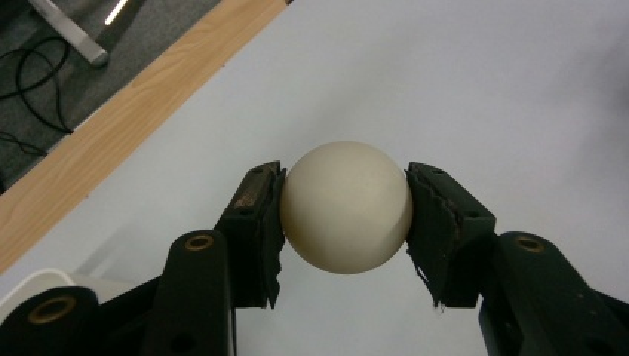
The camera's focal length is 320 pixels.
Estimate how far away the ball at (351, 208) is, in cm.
9.4
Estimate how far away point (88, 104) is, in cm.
116.8
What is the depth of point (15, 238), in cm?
33.9
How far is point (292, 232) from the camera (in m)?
0.093
